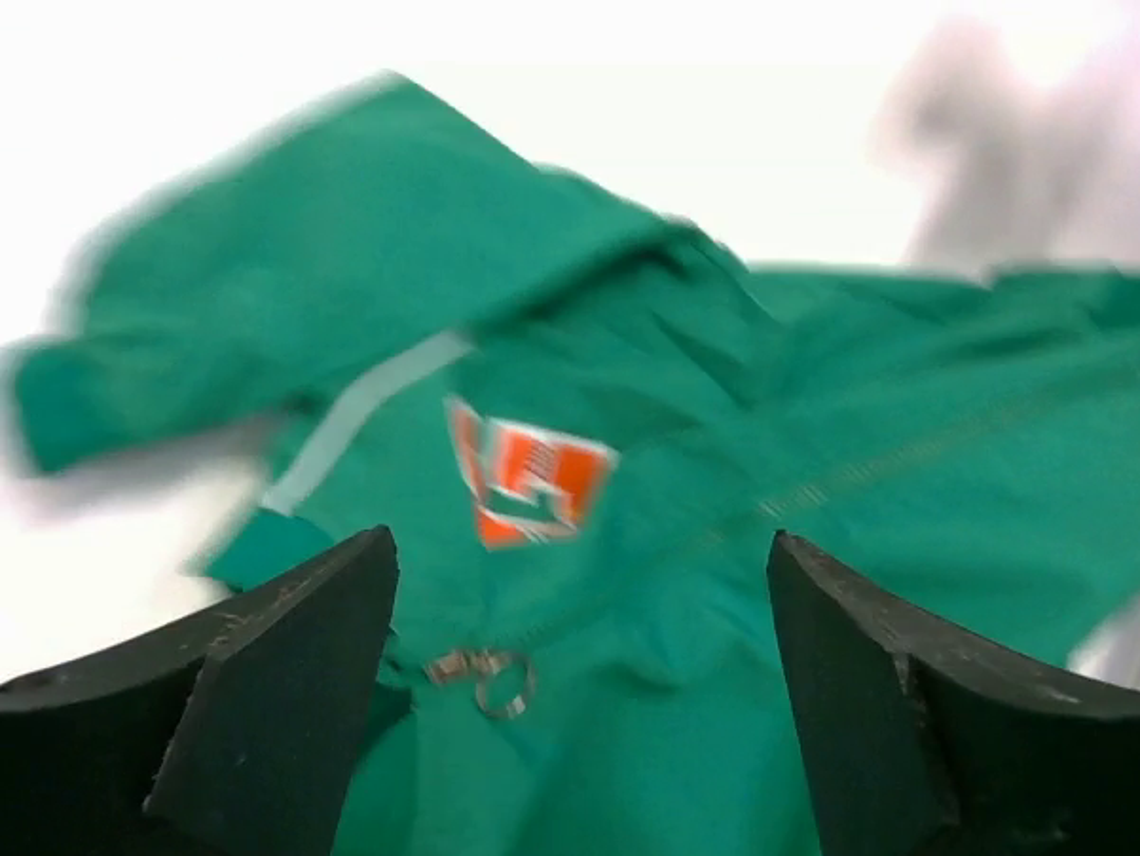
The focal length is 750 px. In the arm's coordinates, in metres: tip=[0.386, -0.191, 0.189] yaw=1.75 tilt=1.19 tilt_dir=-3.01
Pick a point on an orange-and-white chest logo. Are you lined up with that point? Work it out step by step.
Orange-and-white chest logo: pixel (528, 473)
Spot straight below the gripper: (546, 629)
Offset right in the picture ≈ -0.010 m
Offset up in the picture ≈ 0.068 m
Picture right, in the arm's axes = (cos(yaw), sin(yaw)) = (cos(1.75), sin(1.75)) = (-0.178, 0.984)
Picture up, in the arm's axes = (-sin(yaw), cos(yaw)) = (-0.984, -0.178)
Move = offset right × picture right + offset up × picture up = -0.010 × (-0.178, 0.984) + 0.068 × (-0.984, -0.178) = (-0.065, -0.022) m
Target = tip + move = (0.386, -0.191) + (-0.065, -0.022) = (0.321, -0.213) m
Distance to move = √((-0.065)² + (-0.022)²) = 0.069 m
Lined up (within 0.02 m)? 0.069 ≥ 0.02, so no
